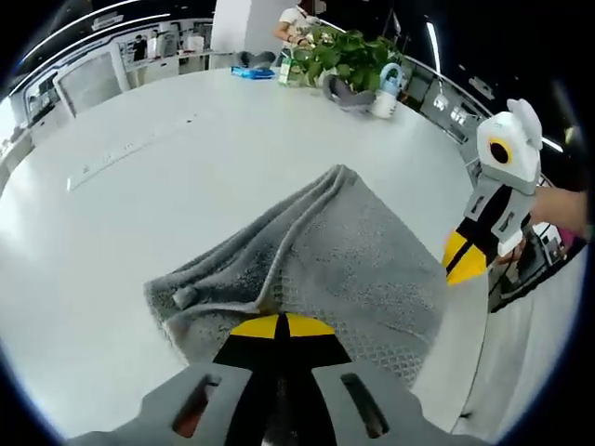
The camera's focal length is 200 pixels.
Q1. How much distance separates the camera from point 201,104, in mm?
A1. roughly 344 millimetres

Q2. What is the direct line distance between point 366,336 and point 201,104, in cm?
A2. roughly 48.1 centimetres

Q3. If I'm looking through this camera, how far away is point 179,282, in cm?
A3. roughly 9.6 centimetres

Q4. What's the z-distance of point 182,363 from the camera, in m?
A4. roughly 0.094 metres

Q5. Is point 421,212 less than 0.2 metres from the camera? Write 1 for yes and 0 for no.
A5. 0

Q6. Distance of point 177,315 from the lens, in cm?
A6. roughly 8.3 centimetres

